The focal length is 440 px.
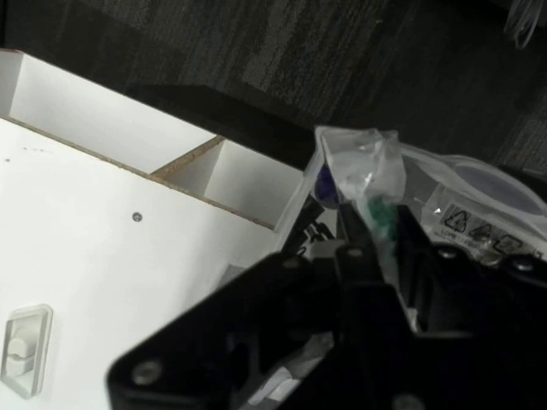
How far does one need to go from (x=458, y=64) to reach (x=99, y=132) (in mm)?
831

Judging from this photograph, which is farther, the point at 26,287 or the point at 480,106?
the point at 480,106

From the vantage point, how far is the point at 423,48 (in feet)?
3.414

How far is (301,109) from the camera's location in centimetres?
109.9

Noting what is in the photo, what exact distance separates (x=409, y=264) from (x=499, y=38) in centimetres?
108.7

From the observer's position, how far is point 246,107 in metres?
1.017

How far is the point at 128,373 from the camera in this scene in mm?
83

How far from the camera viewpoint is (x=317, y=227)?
22.2 centimetres

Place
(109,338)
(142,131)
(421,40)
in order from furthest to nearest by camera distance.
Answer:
(421,40) > (142,131) > (109,338)

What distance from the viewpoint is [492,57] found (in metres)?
1.035

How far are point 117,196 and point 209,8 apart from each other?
0.838 metres

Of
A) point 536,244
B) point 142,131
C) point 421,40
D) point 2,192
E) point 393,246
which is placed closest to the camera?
point 393,246

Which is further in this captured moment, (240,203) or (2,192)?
(240,203)

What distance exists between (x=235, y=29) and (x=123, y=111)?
527 mm

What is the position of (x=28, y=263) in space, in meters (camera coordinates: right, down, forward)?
(-0.199, 0.048, 0.373)

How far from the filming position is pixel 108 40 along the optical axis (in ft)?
3.597

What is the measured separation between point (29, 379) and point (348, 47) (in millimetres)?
927

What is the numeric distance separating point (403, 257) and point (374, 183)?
31mm

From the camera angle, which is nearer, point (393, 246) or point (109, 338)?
point (393, 246)

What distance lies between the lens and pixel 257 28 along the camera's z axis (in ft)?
3.476

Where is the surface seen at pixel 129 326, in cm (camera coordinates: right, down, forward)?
(-12.1, 10.3, 38.3)

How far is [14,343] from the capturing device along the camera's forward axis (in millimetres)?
393

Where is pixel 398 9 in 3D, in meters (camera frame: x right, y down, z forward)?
(0.292, -0.456, 1.024)
